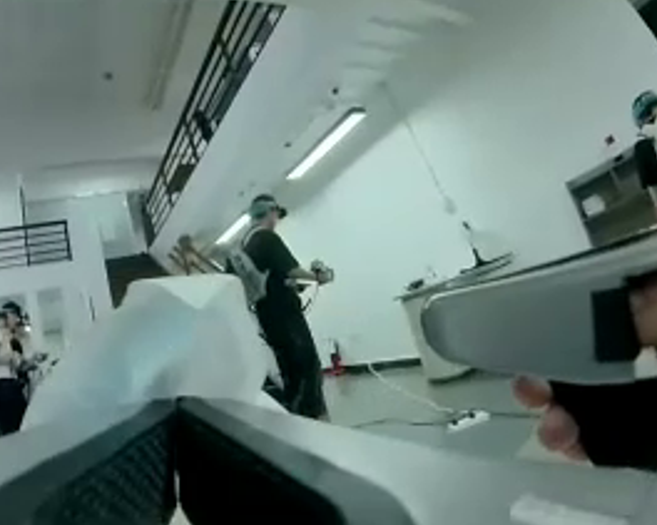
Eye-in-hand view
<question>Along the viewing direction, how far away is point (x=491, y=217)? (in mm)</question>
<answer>3161 millimetres</answer>
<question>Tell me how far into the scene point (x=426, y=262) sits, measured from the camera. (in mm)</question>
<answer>3719 millimetres</answer>
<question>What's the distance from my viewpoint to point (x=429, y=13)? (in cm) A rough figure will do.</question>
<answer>260 centimetres</answer>
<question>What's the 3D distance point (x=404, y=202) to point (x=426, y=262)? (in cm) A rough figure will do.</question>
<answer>59 centimetres</answer>
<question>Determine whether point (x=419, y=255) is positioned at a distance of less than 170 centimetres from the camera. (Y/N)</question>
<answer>N</answer>
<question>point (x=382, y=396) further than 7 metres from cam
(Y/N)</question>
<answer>N</answer>
